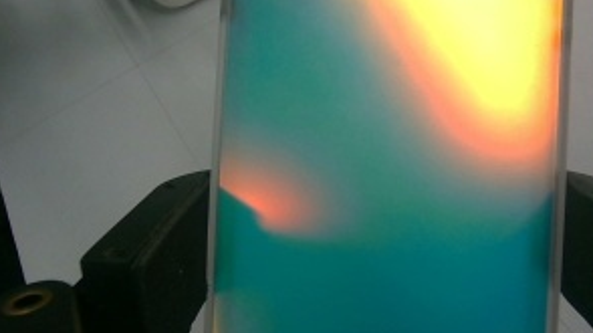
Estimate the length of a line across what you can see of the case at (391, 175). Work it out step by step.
Actual span ≈ 6.4 cm
Opposite edges: (212, 169), (563, 181)
Span in pixels = sqrt((563 - 212)^2 + (181 - 169)^2) = 351 px
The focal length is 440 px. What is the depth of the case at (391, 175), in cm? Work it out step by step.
Depth = focal length * actual span / span in pixels = 440 * 6.4 / 351 = 8.0 cm
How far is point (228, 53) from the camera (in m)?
0.08
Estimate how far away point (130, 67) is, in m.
0.30
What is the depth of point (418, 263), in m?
0.08
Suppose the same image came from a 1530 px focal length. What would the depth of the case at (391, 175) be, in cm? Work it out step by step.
Depth = focal length * actual span / span in pixels = 1530 * 6.4 / 351 = 27.9 cm
